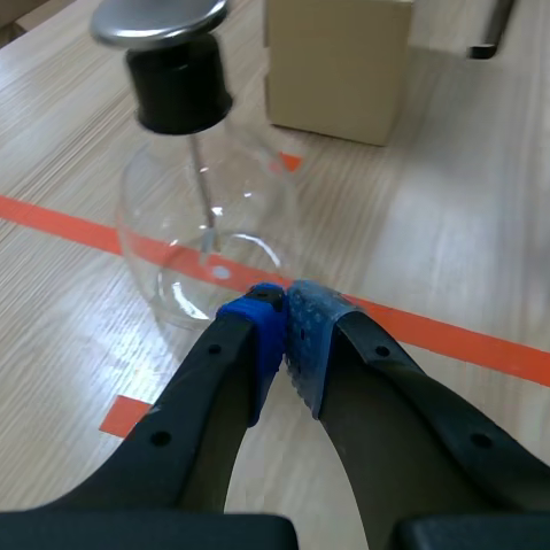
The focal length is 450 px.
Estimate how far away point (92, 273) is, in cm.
28.6
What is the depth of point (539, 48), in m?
0.421
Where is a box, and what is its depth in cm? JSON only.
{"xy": [339, 52], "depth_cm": 30.6}
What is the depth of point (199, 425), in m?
0.071
